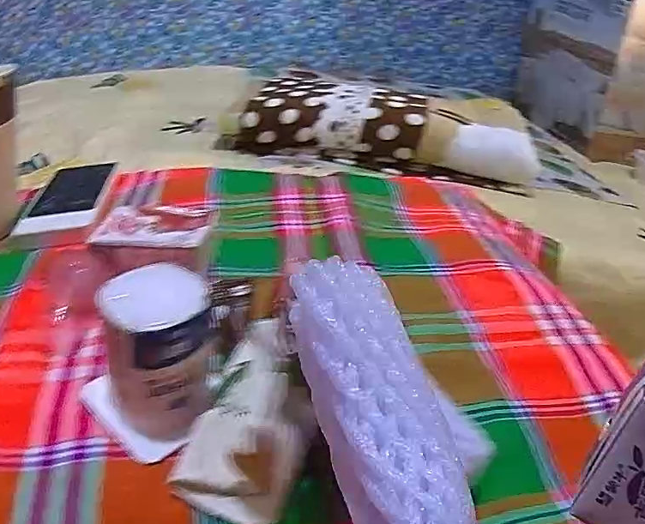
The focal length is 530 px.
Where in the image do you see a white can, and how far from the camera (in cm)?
(159, 344), 19.8 cm

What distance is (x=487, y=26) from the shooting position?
4.630 ft

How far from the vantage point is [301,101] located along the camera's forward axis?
2.657 ft

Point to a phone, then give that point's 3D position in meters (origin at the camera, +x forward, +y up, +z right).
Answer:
[69,194], at (0.423, 0.072, -0.219)

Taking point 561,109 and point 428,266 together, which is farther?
point 561,109

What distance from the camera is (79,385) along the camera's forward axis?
24.4 cm

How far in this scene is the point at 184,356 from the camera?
0.681ft

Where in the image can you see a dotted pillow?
(348, 117)

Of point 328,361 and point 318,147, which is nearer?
point 328,361

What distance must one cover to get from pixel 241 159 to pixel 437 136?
294mm

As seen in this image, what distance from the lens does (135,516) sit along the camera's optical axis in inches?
7.21

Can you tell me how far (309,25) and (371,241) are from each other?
1155 mm

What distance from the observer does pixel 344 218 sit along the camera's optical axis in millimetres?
413

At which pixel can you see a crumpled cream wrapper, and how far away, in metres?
(245, 438), 0.186 metres

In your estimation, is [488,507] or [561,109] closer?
[488,507]

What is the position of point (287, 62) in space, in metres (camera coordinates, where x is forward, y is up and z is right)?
(1.396, 0.558, -0.118)

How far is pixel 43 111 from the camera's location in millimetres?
1015

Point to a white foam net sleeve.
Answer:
(382, 404)

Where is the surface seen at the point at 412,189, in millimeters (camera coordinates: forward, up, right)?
(489, 69, 81)

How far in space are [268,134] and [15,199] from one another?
0.456m

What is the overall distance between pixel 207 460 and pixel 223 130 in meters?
0.704

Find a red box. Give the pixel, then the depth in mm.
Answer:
(155, 224), 316 mm

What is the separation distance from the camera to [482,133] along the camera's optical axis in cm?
80.3
